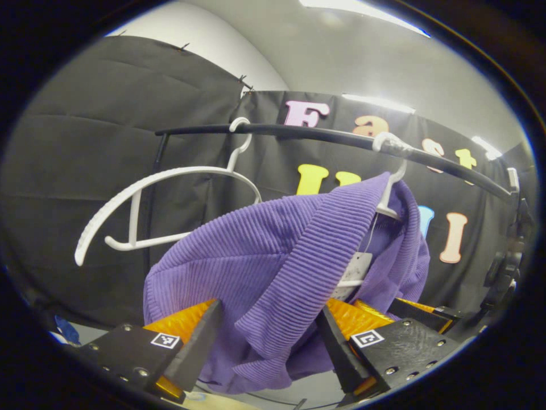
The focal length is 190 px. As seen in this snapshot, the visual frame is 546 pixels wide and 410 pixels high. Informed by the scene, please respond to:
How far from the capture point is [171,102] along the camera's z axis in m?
0.72

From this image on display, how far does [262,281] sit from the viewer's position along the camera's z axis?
0.426ft

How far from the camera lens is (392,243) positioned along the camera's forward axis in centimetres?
16.9

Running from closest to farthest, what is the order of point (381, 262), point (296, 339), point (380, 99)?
point (296, 339) < point (381, 262) < point (380, 99)

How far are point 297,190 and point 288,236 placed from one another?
0.83 meters

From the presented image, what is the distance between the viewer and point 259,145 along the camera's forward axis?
3.377ft

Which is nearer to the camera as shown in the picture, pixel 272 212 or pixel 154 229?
pixel 272 212

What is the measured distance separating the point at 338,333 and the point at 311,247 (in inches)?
2.58

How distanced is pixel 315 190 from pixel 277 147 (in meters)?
0.36

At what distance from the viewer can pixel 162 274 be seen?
0.377ft

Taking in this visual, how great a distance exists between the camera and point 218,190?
0.99 meters

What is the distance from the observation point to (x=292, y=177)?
0.96 m

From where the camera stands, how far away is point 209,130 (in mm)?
292

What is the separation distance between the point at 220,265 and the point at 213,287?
0.92 inches

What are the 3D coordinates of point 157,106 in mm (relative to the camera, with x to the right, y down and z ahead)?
(-584, -584, 662)

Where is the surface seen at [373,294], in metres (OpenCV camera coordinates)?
(0.114, 0.111, 0.155)

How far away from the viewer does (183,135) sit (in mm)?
843

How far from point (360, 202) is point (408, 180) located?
0.91m

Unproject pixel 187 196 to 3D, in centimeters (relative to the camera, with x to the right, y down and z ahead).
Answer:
(-46.2, -5.3, 91.2)

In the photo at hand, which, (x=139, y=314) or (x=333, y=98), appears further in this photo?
(x=333, y=98)

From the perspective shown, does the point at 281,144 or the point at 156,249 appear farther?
the point at 281,144

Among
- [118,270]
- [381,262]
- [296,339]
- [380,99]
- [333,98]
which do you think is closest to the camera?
[296,339]

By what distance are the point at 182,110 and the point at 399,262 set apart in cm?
112.7
